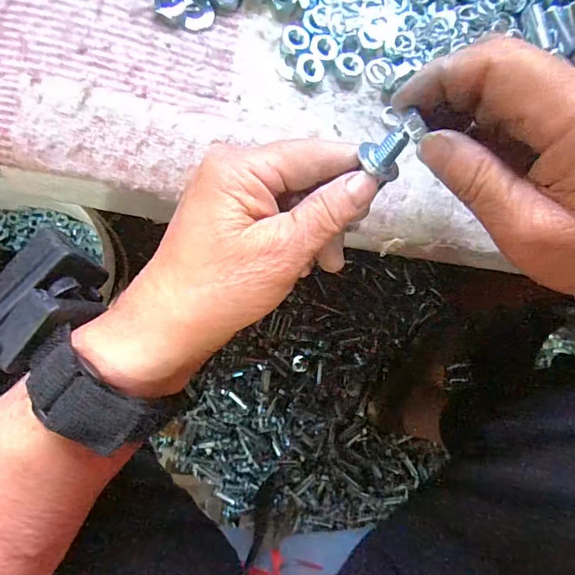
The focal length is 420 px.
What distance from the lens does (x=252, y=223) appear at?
159 mm

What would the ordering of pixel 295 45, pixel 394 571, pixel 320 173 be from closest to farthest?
pixel 320 173 → pixel 295 45 → pixel 394 571

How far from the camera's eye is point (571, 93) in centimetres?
13.1

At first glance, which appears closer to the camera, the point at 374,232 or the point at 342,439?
the point at 374,232

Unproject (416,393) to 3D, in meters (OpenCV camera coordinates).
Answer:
(0.222, 0.182, 0.721)

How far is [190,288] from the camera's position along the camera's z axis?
15.2cm

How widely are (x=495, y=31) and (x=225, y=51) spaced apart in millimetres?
178

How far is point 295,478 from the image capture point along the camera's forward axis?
2.073 feet

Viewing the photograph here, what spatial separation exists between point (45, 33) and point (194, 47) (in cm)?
7.3

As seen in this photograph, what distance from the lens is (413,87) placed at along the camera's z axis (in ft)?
0.529

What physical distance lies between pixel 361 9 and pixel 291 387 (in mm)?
461

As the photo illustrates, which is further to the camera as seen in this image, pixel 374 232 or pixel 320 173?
pixel 374 232

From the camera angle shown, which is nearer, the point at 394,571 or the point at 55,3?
the point at 55,3

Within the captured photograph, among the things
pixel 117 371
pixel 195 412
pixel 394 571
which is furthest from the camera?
pixel 195 412

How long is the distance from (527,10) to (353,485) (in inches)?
25.07

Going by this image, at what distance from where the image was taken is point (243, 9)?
244mm

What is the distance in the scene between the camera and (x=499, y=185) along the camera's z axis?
5.94 inches

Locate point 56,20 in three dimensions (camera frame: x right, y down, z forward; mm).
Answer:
(-116, -135, 211)

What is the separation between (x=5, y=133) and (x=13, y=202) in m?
0.426

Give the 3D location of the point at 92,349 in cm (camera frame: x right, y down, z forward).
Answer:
(-7.3, 2.3, 15.6)

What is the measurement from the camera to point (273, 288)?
0.163m

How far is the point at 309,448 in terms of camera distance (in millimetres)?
633

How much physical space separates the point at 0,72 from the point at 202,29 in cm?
10.5
